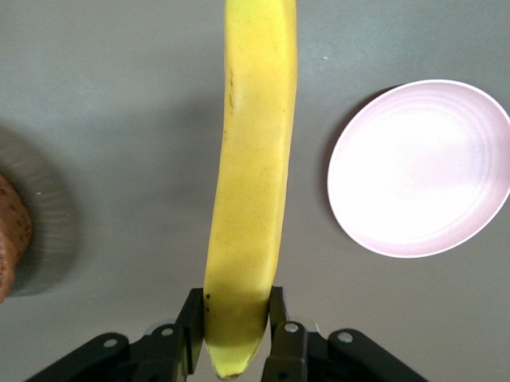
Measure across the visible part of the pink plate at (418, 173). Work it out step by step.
Real span: about 19.7 cm
Edge pixels: (418, 81), (418, 256)
Span in the image = 256 - 81 = 175 px
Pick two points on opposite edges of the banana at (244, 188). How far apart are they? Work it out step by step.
Real span: about 3.3 cm
Edge pixels: (217, 186), (285, 191)
Span in the image = sqrt((285 - 217)^2 + (191 - 186)^2) = 68 px
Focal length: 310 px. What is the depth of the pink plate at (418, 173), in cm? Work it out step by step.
Depth = focal length * real span / span in the image = 310 * 19.7 / 175 = 34.9 cm
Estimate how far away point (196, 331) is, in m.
0.13
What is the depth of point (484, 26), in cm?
30.1
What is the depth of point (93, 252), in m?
0.40
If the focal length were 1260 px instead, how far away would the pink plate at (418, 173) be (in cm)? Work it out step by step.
Depth = focal length * real span / span in the image = 1260 * 19.7 / 175 = 141.8 cm
